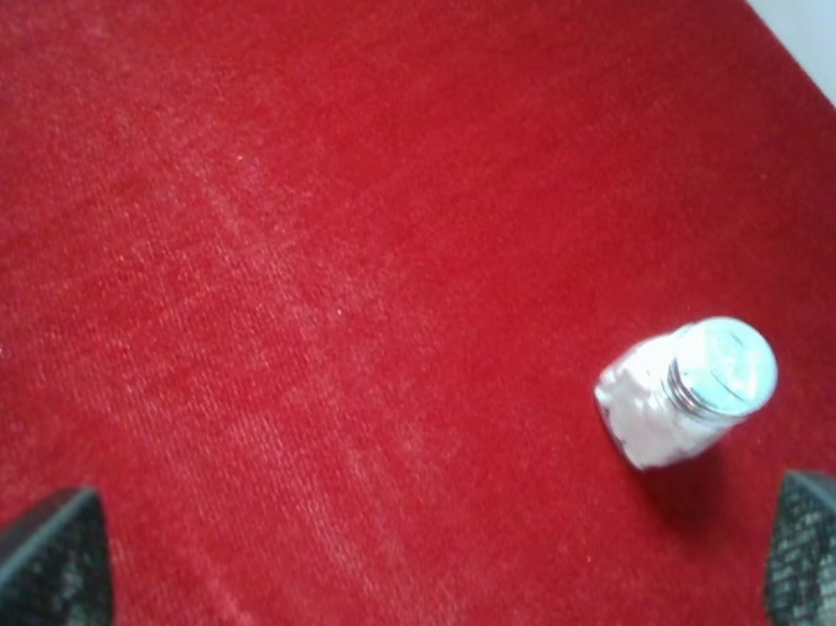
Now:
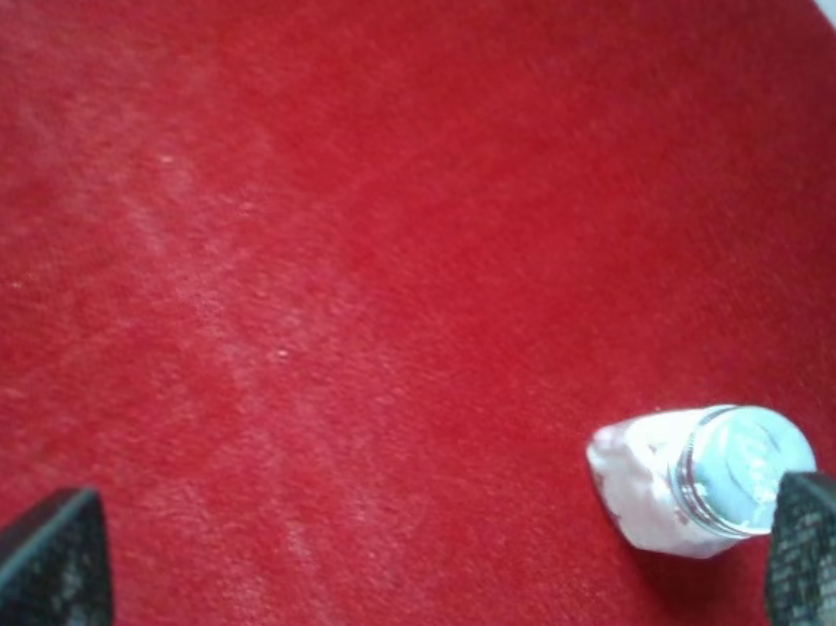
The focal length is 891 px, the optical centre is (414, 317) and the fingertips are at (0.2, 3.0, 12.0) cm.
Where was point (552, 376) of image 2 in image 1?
[563, 330]
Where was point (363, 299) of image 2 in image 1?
[404, 269]
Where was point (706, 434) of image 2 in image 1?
[688, 342]
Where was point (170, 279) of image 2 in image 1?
[247, 253]
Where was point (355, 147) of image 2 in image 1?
[394, 147]
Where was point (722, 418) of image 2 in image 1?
[700, 327]
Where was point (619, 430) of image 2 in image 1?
[620, 364]
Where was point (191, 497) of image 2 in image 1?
[267, 429]
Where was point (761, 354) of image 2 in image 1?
[738, 312]
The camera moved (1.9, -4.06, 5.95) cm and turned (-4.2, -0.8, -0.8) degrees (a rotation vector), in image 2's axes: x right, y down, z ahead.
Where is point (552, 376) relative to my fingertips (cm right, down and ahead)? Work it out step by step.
In image 1: (563, 330)
Lens distortion: small
With the camera's turn undone = (563, 330) rotated by (4.2, 0.8, 0.8) degrees = (576, 267)
Parallax in y = 267 − 376 = -109 px
Pixels from centre = 267 − 317 = -50 px
Depth = (focal length × move down − pixels from centre × move ahead) / parallax = (891 × (-4.06) − (-50) × 5.95) / (-109) = (-3617.46 − (-297.5)) / (-109) = -3319.96 / (-109) = 30.5 cm
Right of the camera = (x − centre x) × depth / focal length = (552 − 414) × 30.5 / 891 = 4.7 cm
Down from the camera = (y − centre y) × depth / focal length = (376 − 317) × 30.5 / 891 = 2.0 cm
Offset = (right, down, depth) − fingertips = (4.7, 2.0, 30.5) − (0.2, 3.0, 12.0) = (4.5, -1.0, 18.5) cm
Between the fingers? no
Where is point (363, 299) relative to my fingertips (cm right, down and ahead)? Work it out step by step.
In image 1: (404, 269)
Lens distortion: small
With the camera's turn undone = (404, 269) rotated by (4.2, 0.8, 0.8) degrees = (418, 203)
Parallax in y = 203 − 299 = -96 px
Pixels from centre = 203 − 317 = -114 px
Depth = (focal length × move down − pixels from centre × move ahead) / parallax = (891 × (-4.06) − (-114) × 5.95) / (-96) = (-3617.46 − (-678.3)) / (-96) = -2939.16 / (-96) = 30.6 cm
Right of the camera = (x − centre x) × depth / focal length = (363 − 414) × 30.6 / 891 = -1.8 cm
Down from the camera = (y − centre y) × depth / focal length = (299 − 317) × 30.6 / 891 = -0.6 cm
Offset = (right, down, depth) − fingertips = (-1.8, -0.6, 30.6) − (0.2, 3.0, 12.0) = (-2.0, -3.6, 18.6) cm
Between the fingers? no
